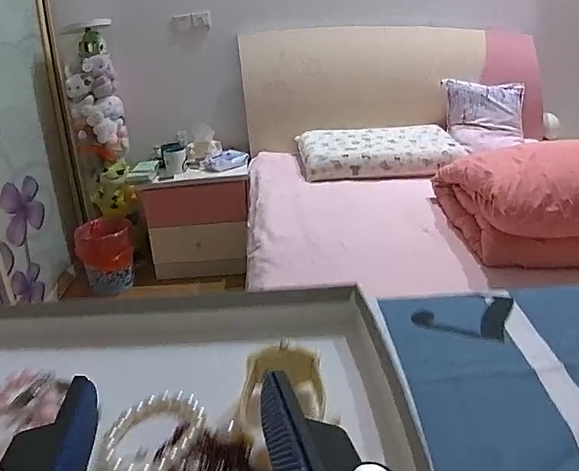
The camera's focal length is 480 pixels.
Query: What is the depth value of the surface at x=551, y=128? A rough figure will do.
Result: 7ft.
Query: What is the depth value of the surface at x=206, y=370? A rough figure will do.
Result: 1ft.
Query: What is the depth value of the surface at x=327, y=172? A rough figure will do.
Result: 6ft.
Query: What is the depth value of the surface at x=8, y=247? A rough figure will do.
Result: 5ft.
Query: What is the depth value of the surface at x=565, y=244? A rough figure will do.
Result: 4ft.
Query: What is the depth value of the surface at x=423, y=30? A rough figure will do.
Result: 7ft.
Query: how far between the surface at x=327, y=172 and the surface at x=8, y=247
A rough figure will do.
Result: 4ft.
